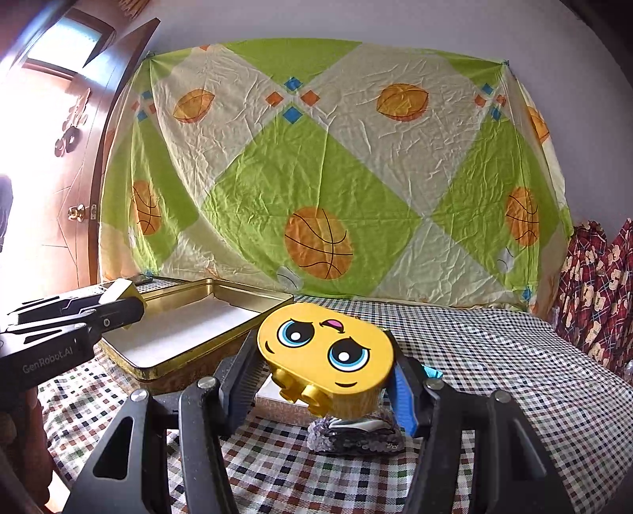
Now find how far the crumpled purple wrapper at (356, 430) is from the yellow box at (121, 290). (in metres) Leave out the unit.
0.185

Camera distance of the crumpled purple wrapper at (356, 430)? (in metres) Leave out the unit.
0.125

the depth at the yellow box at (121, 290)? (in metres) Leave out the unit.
0.131

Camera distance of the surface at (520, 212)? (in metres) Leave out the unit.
0.458

